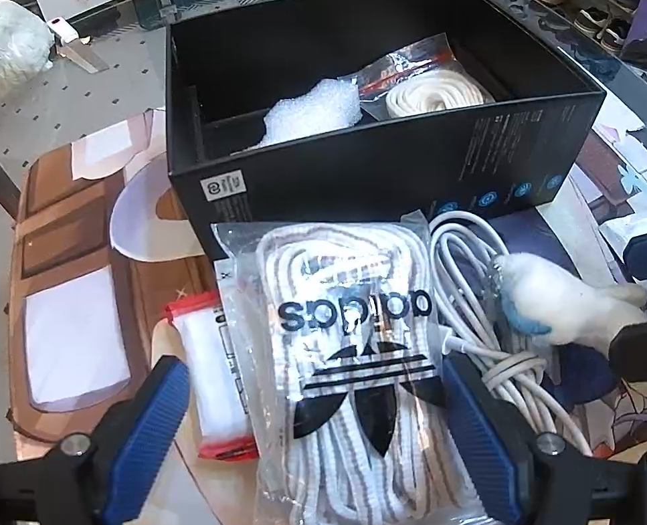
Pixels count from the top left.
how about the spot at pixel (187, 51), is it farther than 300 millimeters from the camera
No

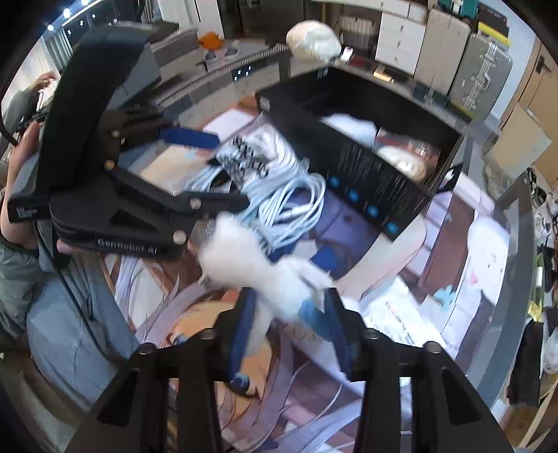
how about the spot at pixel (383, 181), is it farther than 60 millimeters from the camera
Yes

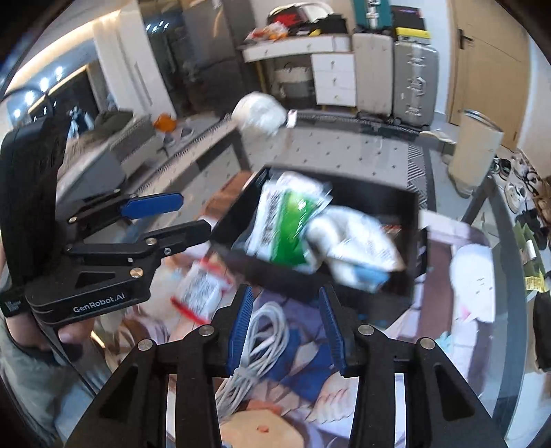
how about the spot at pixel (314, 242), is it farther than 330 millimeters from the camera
No

